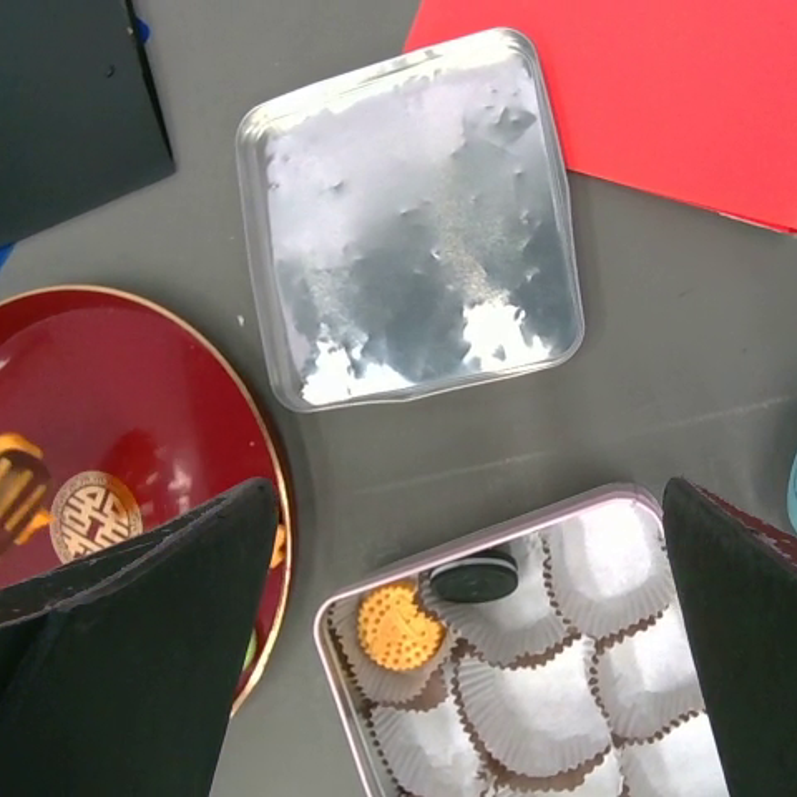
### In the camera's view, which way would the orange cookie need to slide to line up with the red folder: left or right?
right

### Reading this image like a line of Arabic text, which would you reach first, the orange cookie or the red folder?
the red folder

